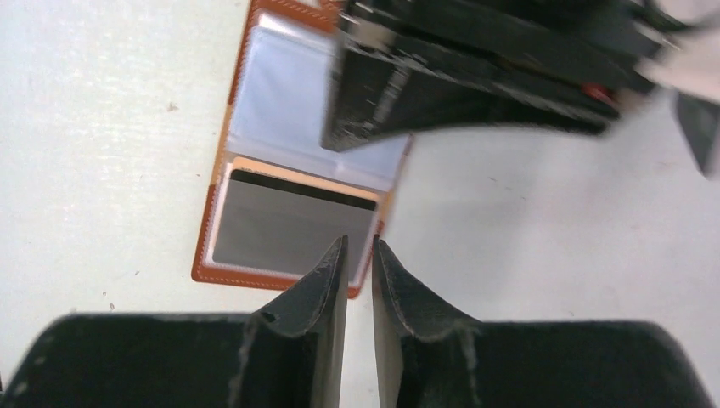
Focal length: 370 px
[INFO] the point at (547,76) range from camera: 111 millimeters.
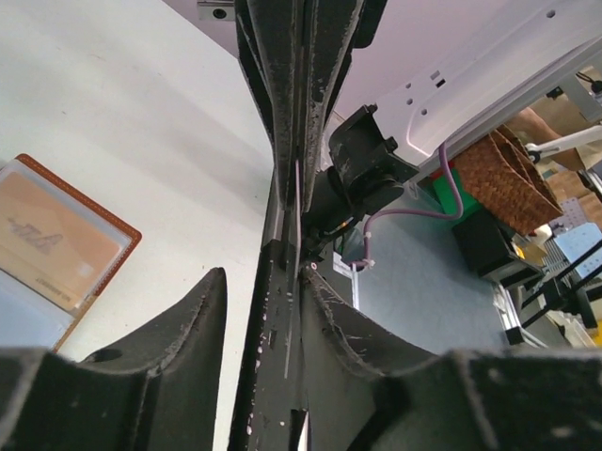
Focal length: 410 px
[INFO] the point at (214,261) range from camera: 370 millimeters.
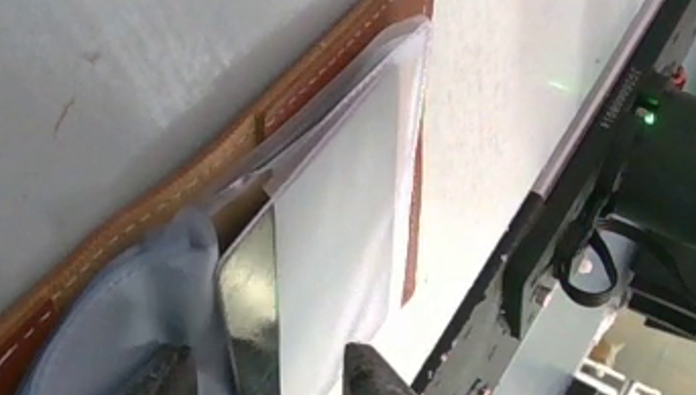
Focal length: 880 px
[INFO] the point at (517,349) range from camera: 452 millimeters.
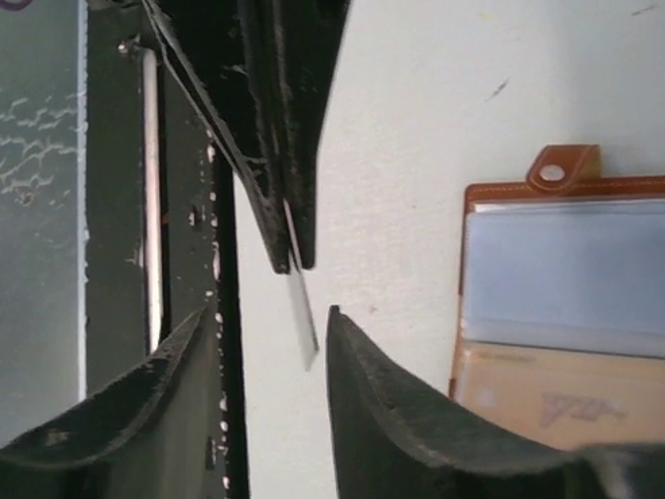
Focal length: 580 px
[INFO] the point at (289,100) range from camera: 132 millimeters.
